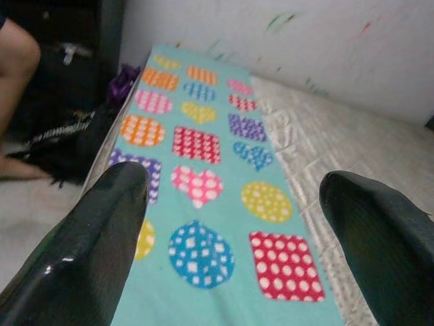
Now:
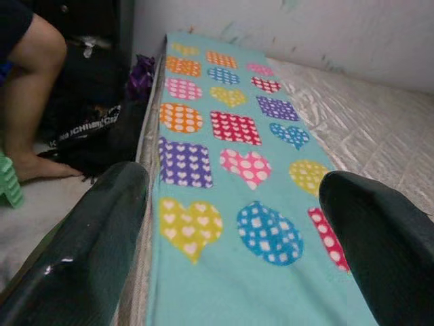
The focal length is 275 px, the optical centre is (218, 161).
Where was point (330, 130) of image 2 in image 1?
[297, 153]
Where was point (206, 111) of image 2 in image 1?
[171, 125]
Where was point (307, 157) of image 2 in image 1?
[264, 179]
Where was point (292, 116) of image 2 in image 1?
[261, 136]
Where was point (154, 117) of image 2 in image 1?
[117, 128]
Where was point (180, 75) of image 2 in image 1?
[155, 87]
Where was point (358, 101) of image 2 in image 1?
[335, 126]
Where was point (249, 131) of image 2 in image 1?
[210, 148]
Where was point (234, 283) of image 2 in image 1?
[148, 303]
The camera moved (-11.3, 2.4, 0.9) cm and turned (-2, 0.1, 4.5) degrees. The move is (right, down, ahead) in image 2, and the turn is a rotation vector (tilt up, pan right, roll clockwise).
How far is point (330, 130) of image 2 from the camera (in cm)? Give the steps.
In image 1: (297, 153)
Lens distortion: small
With the camera's turn undone = (297, 153) rotated by (2, -0.1, -4.5) degrees = (295, 137)
Shift in x = 295 − 330 = -35 px
Pixels from centre = 295 − 218 = 77 px
Depth = (focal length × move right − pixels from centre × move ahead) / shift = (275 × (-11.3) − 77 × 0.9) / (-35) = (-3107.5 − 69.3) / (-35) = -3176.8 / (-35) = 90.8 cm
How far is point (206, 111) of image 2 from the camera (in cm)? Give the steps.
In image 1: (171, 125)
Lens distortion: small
With the camera's turn undone = (171, 125) rotated by (2, -0.1, -4.5) degrees = (167, 119)
Shift in x = 167 − 206 = -39 px
Pixels from centre = 167 − 218 = -51 px
Depth = (focal length × move right − pixels from centre × move ahead) / shift = (275 × (-11.3) − (-51) × 0.9) / (-39) = (-3107.5 − (-45.9)) / (-39) = -3061.6 / (-39) = 78.5 cm
